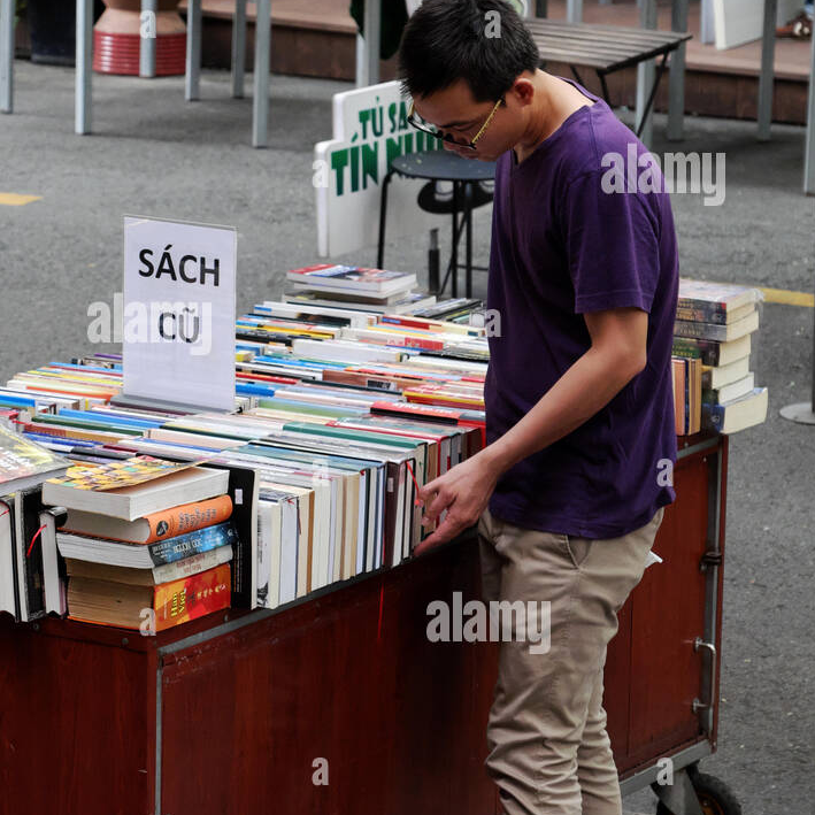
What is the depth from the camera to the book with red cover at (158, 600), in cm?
596.9
